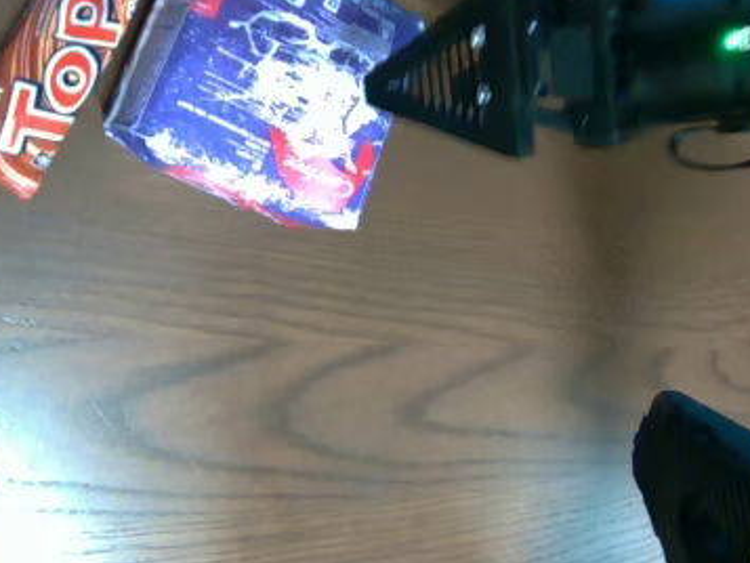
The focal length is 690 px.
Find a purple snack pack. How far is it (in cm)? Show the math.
Pixel: (242, 112)
Edges: (149, 15), (389, 122)
Size in the image = √((389 − 149)² + (122 − 15)²) = 263 px
Real size ≈ 12.8 cm
Distance from the camera = focal length × real size ÷ size in the image = 690 × 12.8 ÷ 263 = 33.6 cm
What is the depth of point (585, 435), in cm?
51.0
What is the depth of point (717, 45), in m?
0.238
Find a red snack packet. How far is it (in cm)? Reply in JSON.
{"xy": [7, 127], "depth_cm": 30.1}
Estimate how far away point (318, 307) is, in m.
0.402
